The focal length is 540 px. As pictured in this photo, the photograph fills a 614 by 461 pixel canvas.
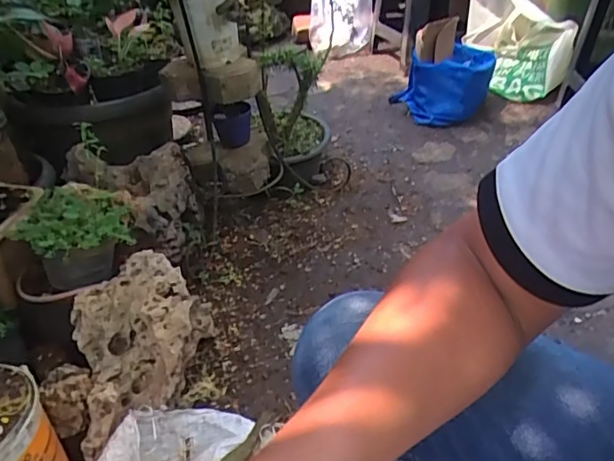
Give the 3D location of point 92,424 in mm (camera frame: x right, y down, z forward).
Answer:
(-286, 259, 718)

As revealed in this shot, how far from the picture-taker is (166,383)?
2.488 feet

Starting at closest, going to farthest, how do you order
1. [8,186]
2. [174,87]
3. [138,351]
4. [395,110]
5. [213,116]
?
[138,351] < [8,186] < [174,87] < [213,116] < [395,110]

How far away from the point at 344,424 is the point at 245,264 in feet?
3.104

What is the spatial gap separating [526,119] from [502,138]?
13.9cm

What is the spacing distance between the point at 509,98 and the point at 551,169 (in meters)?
1.686

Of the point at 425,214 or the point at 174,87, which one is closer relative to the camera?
the point at 174,87

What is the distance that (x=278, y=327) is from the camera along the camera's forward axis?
3.354 ft

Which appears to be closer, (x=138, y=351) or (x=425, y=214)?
(x=138, y=351)

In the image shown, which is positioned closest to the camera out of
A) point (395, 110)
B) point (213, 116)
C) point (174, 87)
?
point (174, 87)

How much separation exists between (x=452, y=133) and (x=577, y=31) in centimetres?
47.4

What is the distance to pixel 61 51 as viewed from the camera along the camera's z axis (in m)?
1.040

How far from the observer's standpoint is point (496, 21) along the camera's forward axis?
1.921 meters

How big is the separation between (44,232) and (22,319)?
16.3cm

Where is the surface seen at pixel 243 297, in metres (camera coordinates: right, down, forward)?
(-0.130, 0.137, 1.100)

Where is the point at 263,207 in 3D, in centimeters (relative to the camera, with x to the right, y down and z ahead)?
(-10.7, -5.6, 133.8)

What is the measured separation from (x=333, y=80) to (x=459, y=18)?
1.733 feet

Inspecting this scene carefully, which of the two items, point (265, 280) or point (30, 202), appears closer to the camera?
point (30, 202)

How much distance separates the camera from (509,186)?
35.5cm

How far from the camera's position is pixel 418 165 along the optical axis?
5.135 ft

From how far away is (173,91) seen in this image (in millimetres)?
1115

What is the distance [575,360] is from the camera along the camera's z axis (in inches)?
17.32

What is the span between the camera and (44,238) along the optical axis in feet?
2.501
